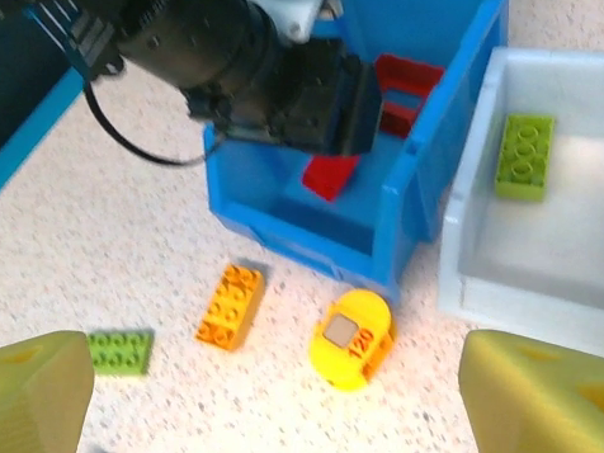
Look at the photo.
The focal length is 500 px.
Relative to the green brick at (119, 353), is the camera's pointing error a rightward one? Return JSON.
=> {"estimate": "yes"}
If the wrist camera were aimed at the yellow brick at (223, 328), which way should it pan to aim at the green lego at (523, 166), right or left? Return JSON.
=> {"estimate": "right"}
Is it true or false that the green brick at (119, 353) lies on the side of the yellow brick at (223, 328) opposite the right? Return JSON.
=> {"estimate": "true"}
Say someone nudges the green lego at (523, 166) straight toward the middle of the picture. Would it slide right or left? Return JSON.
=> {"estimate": "left"}
